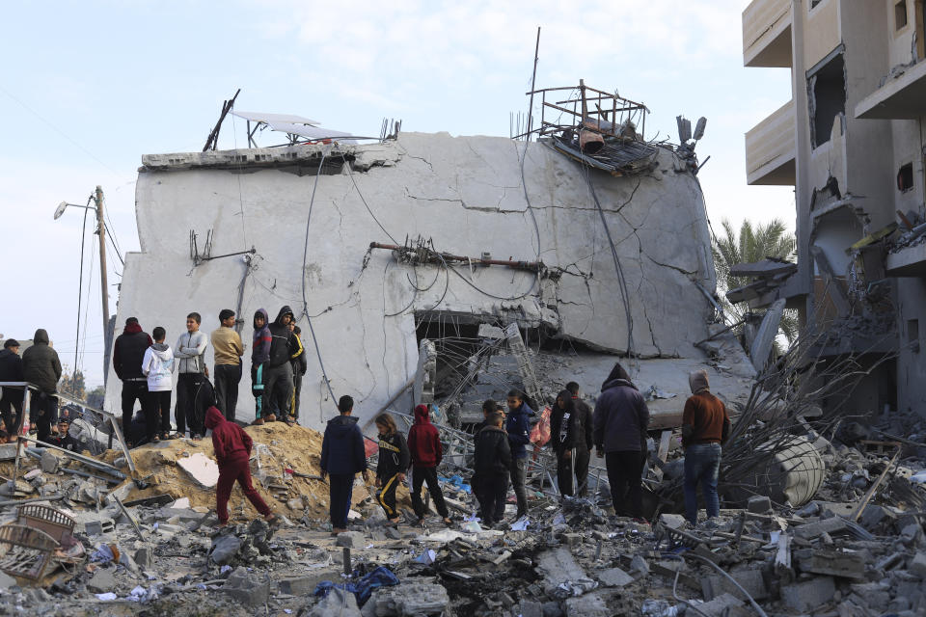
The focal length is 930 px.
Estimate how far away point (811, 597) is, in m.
6.059
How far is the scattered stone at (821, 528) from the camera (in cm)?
686.7
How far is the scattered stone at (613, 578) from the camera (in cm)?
675.4
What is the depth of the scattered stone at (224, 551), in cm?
775.8
